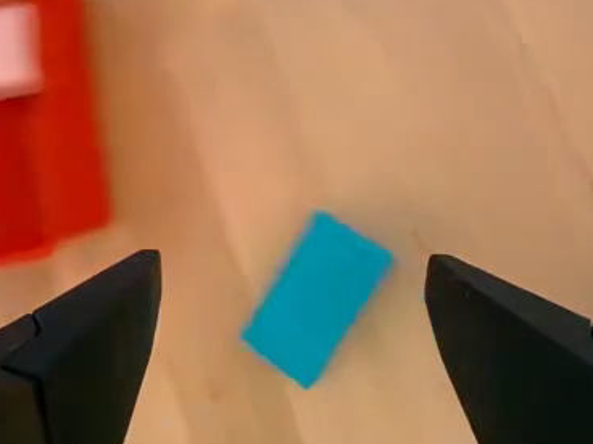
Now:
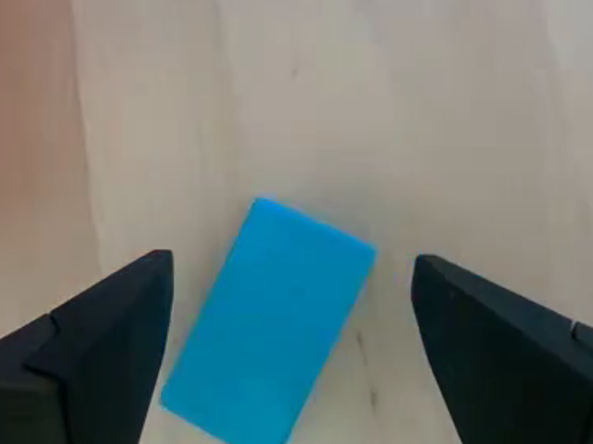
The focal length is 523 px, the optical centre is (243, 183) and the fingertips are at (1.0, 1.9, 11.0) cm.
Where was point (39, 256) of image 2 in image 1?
[190, 251]
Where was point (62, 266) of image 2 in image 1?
[206, 255]
